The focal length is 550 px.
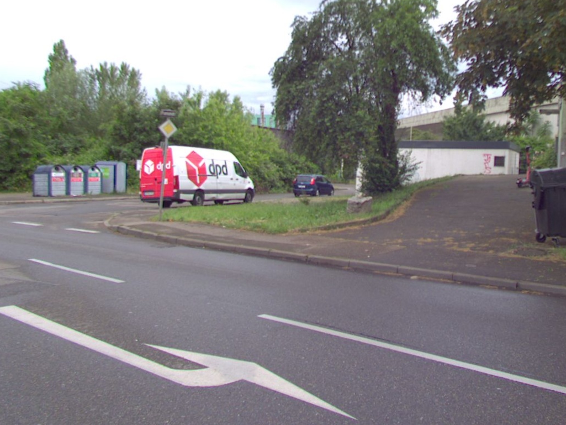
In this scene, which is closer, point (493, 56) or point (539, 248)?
point (493, 56)

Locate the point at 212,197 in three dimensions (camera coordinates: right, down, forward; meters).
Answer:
(-3.09, -0.69, 25.29)

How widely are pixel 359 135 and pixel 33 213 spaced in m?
14.2

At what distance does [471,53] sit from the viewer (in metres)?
8.22

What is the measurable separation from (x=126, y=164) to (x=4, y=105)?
35.6ft

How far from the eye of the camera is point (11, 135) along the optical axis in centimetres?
3641

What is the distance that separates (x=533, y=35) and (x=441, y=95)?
1228cm

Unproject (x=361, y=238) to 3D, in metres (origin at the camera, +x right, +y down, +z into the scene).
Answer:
(1.74, 0.54, 12.00)

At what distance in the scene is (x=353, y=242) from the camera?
11.6 metres

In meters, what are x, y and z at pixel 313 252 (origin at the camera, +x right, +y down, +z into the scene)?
(0.62, 0.74, 10.64)

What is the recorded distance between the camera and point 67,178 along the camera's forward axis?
102 ft

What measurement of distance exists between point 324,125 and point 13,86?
37327 mm

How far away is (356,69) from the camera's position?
53.9ft

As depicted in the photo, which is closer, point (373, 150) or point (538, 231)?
point (538, 231)

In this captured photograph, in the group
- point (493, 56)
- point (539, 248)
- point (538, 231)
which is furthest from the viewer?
point (538, 231)

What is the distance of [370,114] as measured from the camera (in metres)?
16.3

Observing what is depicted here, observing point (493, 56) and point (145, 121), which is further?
point (145, 121)

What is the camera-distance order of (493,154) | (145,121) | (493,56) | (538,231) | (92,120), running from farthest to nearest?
1. (92,120)
2. (145,121)
3. (493,154)
4. (538,231)
5. (493,56)

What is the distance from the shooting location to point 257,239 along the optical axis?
1266cm

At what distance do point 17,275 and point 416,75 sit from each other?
13.5 m

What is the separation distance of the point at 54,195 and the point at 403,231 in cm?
2341

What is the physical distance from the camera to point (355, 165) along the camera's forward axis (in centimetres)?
1589

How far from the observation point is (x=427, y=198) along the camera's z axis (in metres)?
16.1
